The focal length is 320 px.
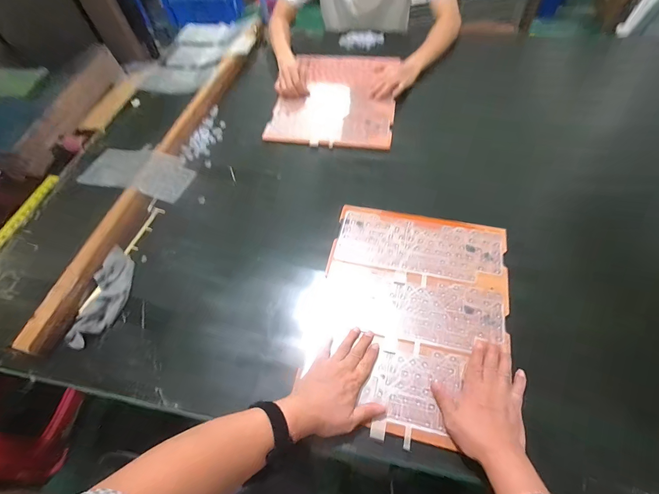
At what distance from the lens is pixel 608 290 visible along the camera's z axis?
899 mm

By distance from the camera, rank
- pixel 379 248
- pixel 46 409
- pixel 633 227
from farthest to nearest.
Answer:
pixel 46 409
pixel 633 227
pixel 379 248

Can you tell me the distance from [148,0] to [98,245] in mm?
1051

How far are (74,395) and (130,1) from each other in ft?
4.502

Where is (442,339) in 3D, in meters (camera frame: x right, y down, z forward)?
(0.180, 0.148, 0.513)

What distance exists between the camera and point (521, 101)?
3.552 feet

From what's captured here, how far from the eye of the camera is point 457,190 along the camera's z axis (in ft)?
4.016

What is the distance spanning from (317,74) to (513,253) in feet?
2.909

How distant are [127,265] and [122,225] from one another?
0.089m

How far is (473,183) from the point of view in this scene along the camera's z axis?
47.24 inches

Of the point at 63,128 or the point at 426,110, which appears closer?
the point at 63,128

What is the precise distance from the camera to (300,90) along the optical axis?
0.860 m

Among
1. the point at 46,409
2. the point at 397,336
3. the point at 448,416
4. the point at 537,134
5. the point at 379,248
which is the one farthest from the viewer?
the point at 46,409

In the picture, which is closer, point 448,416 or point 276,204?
point 448,416

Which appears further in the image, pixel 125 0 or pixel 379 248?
pixel 125 0

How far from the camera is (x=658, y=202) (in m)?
0.834

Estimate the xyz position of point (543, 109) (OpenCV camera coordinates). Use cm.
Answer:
(71.6, -45.9, 107.5)

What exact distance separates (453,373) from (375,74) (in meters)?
0.776

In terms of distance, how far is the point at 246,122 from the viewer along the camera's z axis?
83.2cm

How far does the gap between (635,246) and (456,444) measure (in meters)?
0.825

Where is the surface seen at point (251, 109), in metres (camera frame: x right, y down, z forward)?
(-0.206, -0.365, 0.854)

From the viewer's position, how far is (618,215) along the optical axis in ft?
2.985

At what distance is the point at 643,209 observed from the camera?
86.2cm
